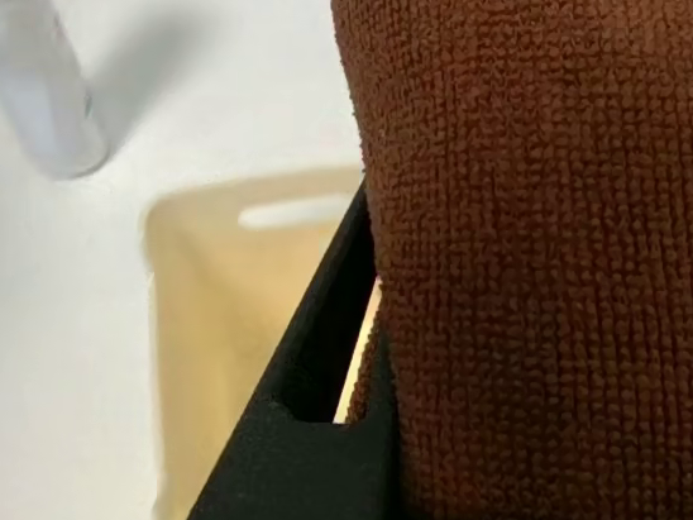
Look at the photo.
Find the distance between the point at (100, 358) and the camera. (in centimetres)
38.6 cm
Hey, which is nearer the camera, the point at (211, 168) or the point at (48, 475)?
The point at (48, 475)
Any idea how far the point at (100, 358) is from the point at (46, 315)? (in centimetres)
3.4 cm
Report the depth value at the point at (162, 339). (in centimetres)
38.3 cm
